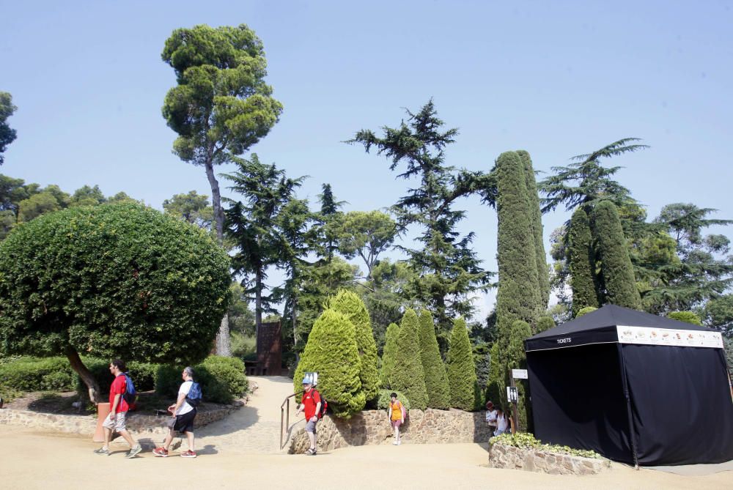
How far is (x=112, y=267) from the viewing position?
928 cm

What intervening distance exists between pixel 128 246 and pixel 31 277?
6.25 feet

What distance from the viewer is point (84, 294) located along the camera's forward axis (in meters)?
9.23

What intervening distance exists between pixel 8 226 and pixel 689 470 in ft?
135

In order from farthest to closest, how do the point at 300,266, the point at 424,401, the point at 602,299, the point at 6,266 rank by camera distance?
the point at 300,266
the point at 602,299
the point at 424,401
the point at 6,266

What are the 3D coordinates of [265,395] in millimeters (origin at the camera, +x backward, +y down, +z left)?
(-16531, 5391, 3598)

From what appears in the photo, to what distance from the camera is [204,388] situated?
524 inches

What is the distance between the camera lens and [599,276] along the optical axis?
20125 mm

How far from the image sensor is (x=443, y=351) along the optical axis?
66.7 feet

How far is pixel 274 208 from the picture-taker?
2486 centimetres

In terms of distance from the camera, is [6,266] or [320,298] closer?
[6,266]

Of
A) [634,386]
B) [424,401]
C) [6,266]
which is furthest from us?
[424,401]

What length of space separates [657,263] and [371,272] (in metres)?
24.3

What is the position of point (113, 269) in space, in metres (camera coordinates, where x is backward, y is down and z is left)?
(-9.27, 0.48, 5.07)

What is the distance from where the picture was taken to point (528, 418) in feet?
35.7

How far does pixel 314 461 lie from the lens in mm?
7652

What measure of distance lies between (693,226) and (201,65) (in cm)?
2588

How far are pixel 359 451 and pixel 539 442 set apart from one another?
3999mm

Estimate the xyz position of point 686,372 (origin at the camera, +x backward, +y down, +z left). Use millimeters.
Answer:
(-7883, 2171, -5447)

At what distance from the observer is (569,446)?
334 inches

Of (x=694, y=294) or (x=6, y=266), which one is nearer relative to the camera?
(x=6, y=266)

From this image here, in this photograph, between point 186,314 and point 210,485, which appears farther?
point 186,314

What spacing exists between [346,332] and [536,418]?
15.3 feet
